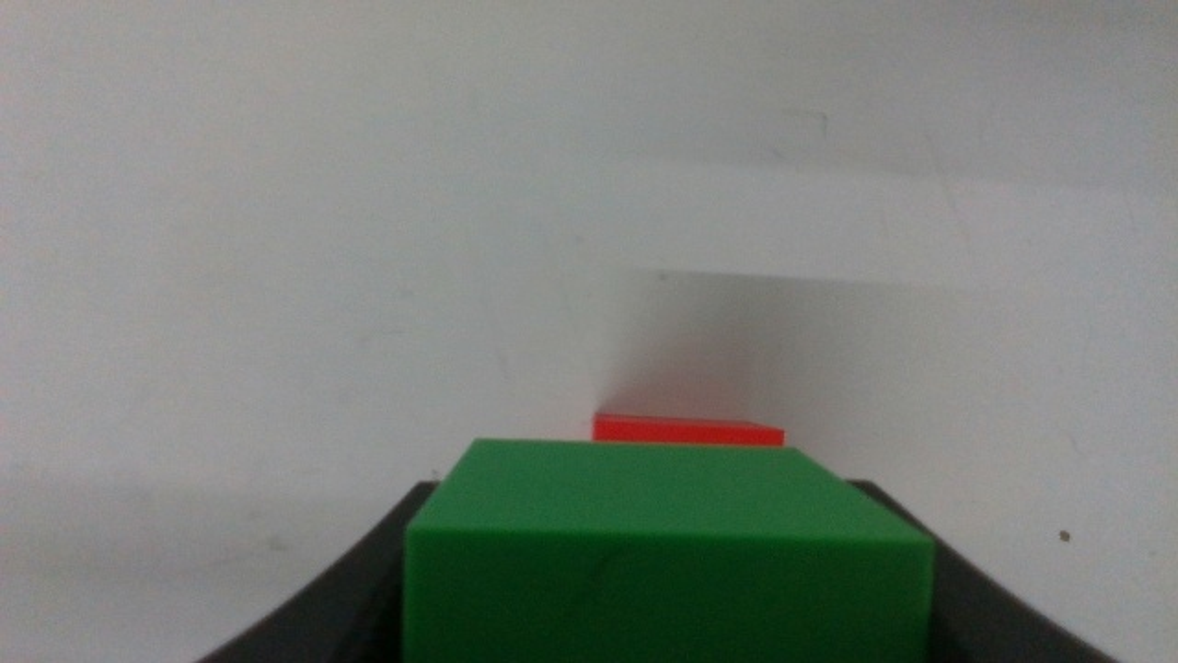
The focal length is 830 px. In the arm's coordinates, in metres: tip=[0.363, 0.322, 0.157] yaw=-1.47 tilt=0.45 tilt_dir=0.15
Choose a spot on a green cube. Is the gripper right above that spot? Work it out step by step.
Green cube: pixel (615, 553)
Going straight down, the gripper lands at: (635, 551)
Offset right in the picture ≈ -0.003 m
Offset up in the picture ≈ 0.005 m
Picture right, in the arm's axes = (cos(yaw), sin(yaw)) = (cos(-1.47), sin(-1.47)) = (0.101, -0.995)
Picture up, in the arm's axes = (-sin(yaw), cos(yaw)) = (0.995, 0.101)
Move = offset right × picture right + offset up × picture up = -0.003 × (0.101, -0.995) + 0.005 × (0.995, 0.101) = (0.005, 0.003) m
Goal = tip + move = (0.363, 0.322) + (0.005, 0.003) = (0.368, 0.325) m
Length of the move = √(0.005² + 0.003²) = 0.006 m
Lined up (within 0.02 m)? 0.006 < 0.02, so yes
